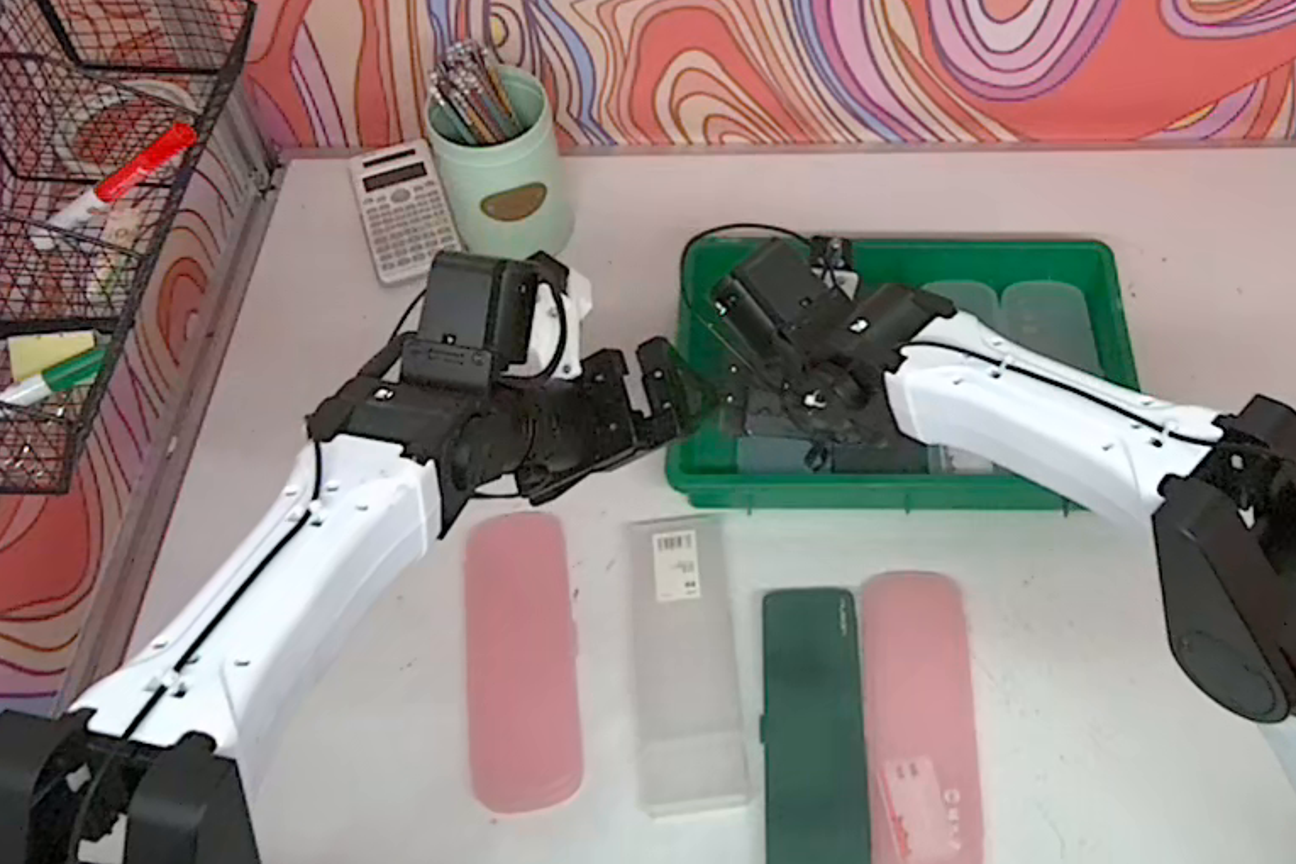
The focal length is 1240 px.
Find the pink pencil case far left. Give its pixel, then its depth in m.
(524, 708), 0.881 m
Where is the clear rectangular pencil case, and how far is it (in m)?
(690, 580), 0.919 m
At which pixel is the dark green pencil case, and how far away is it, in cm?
(814, 808), 82.0 cm
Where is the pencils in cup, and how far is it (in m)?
(470, 85), 1.041 m
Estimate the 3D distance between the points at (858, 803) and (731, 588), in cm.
18.2
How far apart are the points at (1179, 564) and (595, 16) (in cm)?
78.8
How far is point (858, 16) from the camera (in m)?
1.157
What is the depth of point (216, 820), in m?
0.417
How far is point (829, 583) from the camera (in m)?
0.938
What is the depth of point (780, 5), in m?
1.150
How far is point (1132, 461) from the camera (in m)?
0.580
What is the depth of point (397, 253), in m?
1.130
